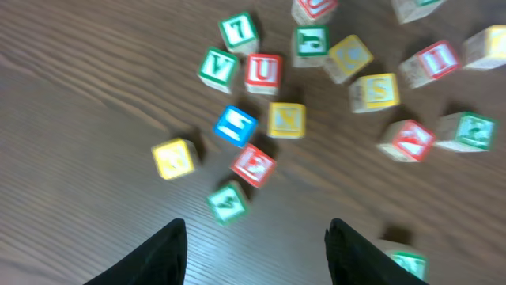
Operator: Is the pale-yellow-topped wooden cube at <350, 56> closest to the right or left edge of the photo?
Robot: right
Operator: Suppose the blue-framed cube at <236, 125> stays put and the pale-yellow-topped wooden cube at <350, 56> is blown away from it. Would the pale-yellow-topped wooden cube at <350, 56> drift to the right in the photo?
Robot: yes
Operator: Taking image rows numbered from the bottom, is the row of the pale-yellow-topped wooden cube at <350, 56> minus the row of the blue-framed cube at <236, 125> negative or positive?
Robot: positive
